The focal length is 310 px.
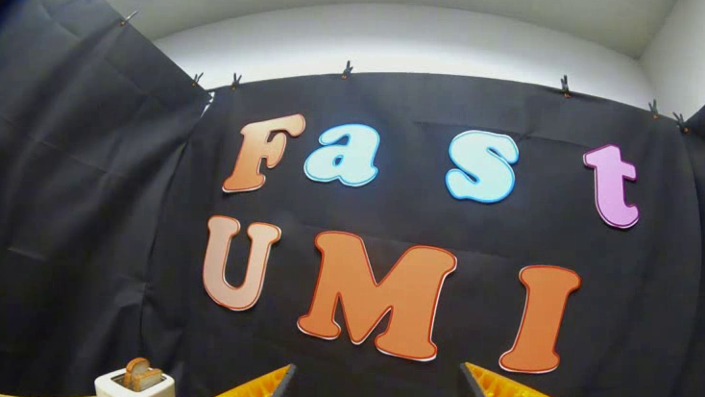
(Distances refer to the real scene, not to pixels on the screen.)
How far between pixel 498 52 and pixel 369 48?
2.223 ft

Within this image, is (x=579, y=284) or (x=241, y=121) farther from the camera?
(x=241, y=121)

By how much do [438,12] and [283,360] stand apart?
2119 mm

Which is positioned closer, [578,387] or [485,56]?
[578,387]

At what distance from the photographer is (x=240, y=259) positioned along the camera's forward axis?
871mm

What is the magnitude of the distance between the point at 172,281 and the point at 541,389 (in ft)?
3.803

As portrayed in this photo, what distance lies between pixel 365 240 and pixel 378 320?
0.226 meters

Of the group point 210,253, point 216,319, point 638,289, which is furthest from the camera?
point 210,253

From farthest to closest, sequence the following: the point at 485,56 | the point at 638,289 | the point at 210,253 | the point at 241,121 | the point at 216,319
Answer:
the point at 485,56, the point at 241,121, the point at 210,253, the point at 216,319, the point at 638,289

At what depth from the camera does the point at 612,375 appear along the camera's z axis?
1.426 ft

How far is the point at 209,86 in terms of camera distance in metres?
1.424

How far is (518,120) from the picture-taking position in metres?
0.781

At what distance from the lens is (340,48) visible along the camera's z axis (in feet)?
4.602

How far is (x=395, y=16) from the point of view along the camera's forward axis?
157.9 centimetres

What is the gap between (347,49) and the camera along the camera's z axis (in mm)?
1413

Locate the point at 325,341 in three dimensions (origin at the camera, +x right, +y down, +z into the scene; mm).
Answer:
(-75, 398, 696)

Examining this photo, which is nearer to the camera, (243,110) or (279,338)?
(279,338)

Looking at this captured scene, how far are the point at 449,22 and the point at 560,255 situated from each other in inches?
63.83

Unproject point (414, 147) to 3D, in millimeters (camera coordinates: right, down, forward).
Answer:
(165, -162, 838)

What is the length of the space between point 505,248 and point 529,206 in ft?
0.452

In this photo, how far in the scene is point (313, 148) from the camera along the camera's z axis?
943 millimetres

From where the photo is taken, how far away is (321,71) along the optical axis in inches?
49.71

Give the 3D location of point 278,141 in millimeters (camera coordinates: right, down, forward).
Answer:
(-246, -218, 1007)
